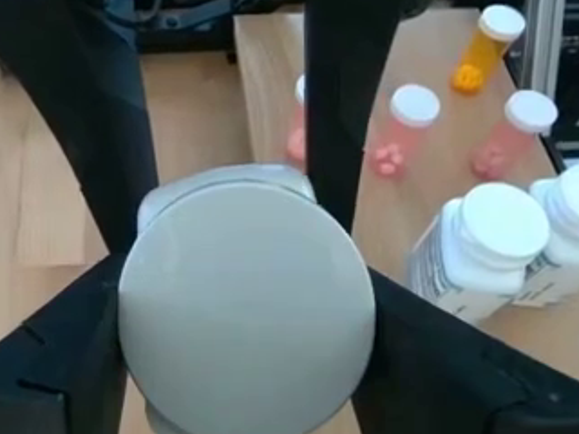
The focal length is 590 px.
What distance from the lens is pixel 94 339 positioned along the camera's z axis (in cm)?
7.1

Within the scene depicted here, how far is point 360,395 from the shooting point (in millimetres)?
94

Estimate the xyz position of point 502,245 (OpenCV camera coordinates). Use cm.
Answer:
(8.9, 1.2, 27.1)

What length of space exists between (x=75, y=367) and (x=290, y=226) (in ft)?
0.123

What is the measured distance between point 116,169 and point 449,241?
0.640 feet

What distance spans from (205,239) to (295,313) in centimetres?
1.7

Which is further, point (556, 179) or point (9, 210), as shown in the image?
point (9, 210)

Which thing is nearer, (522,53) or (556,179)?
(556,179)

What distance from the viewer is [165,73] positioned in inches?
18.23

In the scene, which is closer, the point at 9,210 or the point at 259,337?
the point at 259,337

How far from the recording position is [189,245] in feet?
0.279

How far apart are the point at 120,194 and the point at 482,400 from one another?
0.310 feet

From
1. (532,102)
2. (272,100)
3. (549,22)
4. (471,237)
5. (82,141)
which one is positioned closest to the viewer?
(82,141)

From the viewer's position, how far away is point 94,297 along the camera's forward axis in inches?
3.22

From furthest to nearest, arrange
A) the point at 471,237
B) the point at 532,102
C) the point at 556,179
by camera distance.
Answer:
the point at 532,102 → the point at 556,179 → the point at 471,237

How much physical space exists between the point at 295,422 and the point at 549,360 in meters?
0.297

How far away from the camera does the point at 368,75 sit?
131mm

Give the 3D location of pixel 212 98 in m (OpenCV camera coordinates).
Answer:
(-0.062, -0.094, 0.457)

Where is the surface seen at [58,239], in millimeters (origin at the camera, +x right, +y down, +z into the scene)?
(-155, 16, 376)

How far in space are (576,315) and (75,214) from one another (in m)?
0.312

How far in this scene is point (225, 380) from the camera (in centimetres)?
8.6

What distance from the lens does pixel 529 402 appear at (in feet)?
0.211

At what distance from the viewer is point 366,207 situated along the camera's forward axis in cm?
37.4
